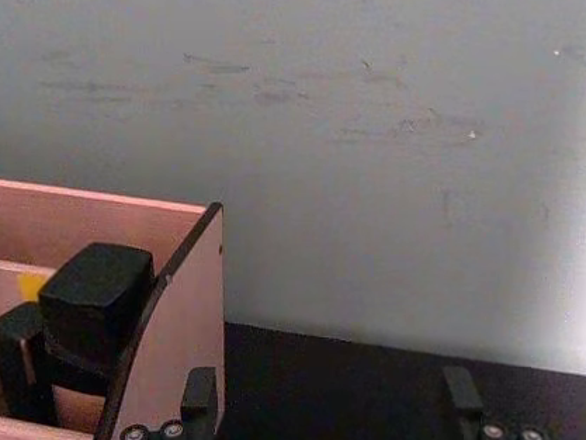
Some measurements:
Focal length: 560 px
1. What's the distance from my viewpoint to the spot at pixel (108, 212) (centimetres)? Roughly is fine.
27 centimetres
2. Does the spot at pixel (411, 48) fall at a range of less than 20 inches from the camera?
Yep
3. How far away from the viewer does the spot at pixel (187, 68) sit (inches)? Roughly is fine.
13 inches
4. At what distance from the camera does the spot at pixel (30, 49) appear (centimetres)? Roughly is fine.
35 centimetres
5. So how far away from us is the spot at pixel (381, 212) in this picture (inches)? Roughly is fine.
14 inches
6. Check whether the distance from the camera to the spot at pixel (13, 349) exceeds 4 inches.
Yep
